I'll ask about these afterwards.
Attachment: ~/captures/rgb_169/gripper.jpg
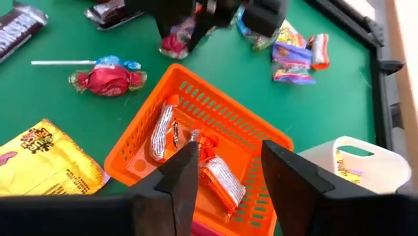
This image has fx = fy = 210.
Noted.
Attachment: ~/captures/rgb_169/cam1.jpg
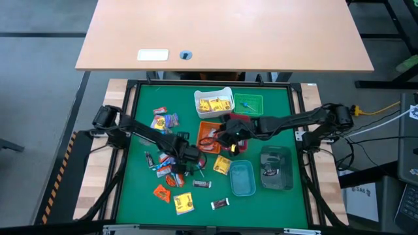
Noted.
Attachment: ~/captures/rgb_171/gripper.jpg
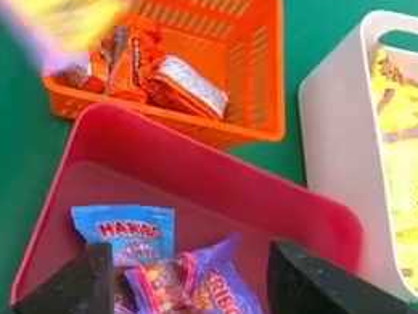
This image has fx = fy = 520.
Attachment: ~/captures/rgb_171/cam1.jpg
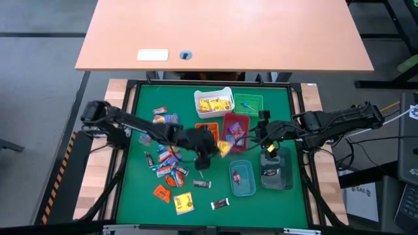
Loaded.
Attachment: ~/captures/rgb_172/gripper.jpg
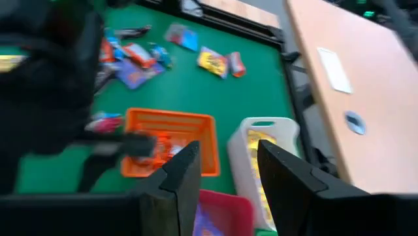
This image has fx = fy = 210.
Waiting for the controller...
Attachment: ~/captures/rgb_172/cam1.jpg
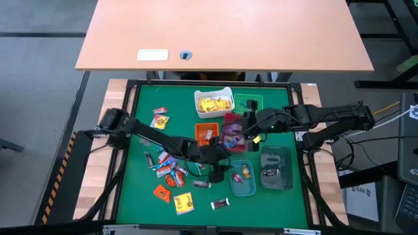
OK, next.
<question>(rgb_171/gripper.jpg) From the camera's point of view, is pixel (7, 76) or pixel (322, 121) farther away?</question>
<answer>Pixel (322, 121)</answer>
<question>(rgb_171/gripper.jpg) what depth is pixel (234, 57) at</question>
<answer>39.6 cm</answer>
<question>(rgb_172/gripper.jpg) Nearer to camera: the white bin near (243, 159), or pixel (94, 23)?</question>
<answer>Pixel (94, 23)</answer>
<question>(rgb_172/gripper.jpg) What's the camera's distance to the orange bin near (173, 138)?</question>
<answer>40.6 cm</answer>
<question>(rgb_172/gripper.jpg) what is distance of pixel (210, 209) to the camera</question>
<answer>37.4 cm</answer>
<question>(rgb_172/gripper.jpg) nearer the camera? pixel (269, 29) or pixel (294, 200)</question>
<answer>Pixel (294, 200)</answer>
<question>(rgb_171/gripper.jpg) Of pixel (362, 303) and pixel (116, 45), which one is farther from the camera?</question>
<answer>Pixel (116, 45)</answer>
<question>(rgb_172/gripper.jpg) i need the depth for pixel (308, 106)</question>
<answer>59.9 cm</answer>
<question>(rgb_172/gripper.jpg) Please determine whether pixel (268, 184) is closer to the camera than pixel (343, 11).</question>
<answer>Yes</answer>
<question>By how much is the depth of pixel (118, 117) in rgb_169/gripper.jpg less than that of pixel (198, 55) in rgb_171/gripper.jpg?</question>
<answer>17.5 cm</answer>
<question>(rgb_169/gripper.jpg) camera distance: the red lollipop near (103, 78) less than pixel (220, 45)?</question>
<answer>Yes</answer>
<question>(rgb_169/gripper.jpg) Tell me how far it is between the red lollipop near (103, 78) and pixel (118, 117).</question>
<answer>4.1 cm</answer>
